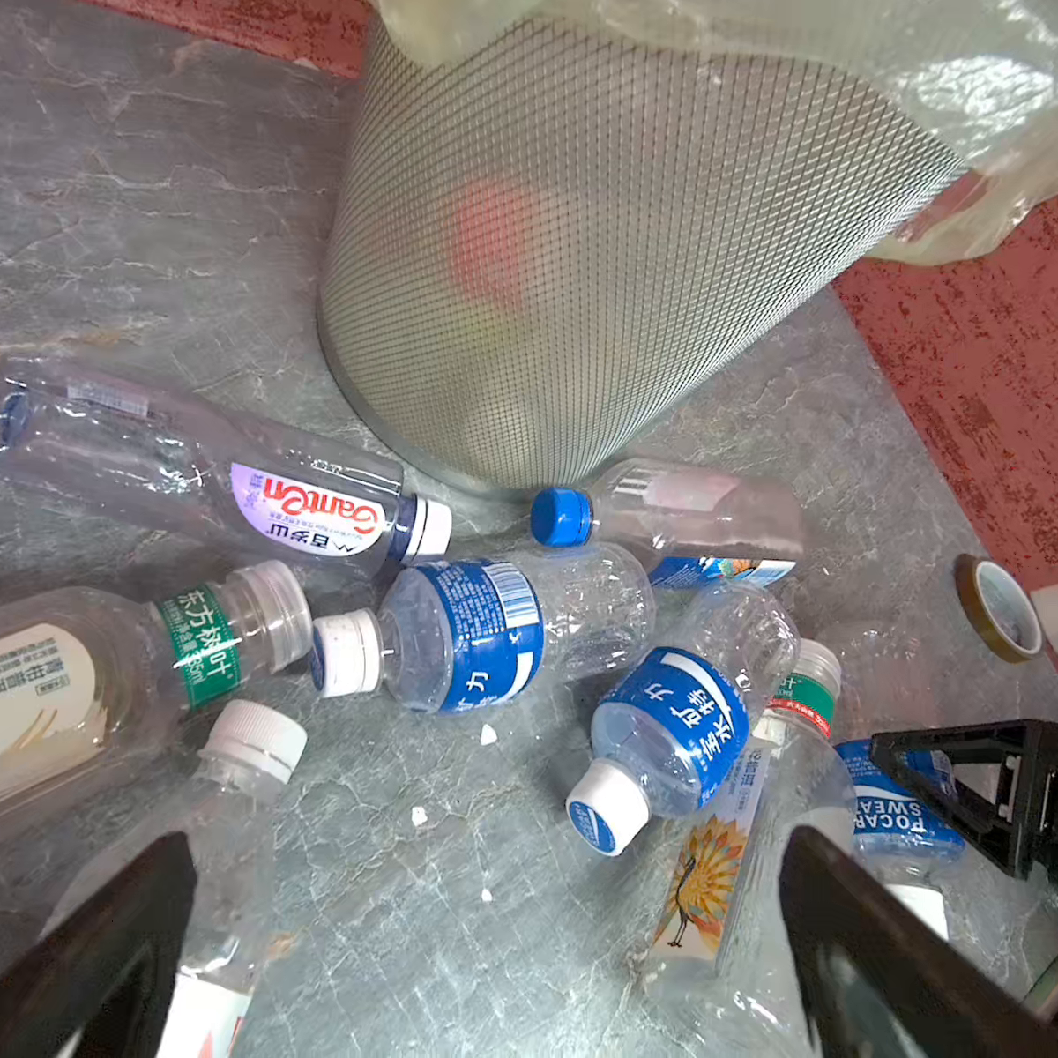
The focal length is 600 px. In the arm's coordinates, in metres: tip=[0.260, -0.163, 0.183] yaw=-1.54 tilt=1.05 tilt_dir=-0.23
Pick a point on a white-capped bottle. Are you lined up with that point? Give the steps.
White-capped bottle: at (484, 626)
Going straight down, the gripper lands at: (291, 889)
Offset right in the picture ≈ 0.054 m
Offset up in the picture ≈ 0.085 m
Picture right, in the arm's axes = (cos(yaw), sin(yaw)) = (cos(-1.54), sin(-1.54)) = (0.031, -1.000)
Picture up, in the arm's axes = (-sin(yaw), cos(yaw)) = (1.000, 0.031)
Move = offset right × picture right + offset up × picture up = 0.054 × (0.031, -1.000) + 0.085 × (1.000, 0.031) = (0.087, -0.051) m
New position = tip + move = (0.260, -0.163) + (0.087, -0.051) = (0.347, -0.214) m
Length of the move = √(0.087² + (-0.051)²) = 0.101 m
Lined up (within 0.02 m)? 0.101 ≥ 0.02, so no
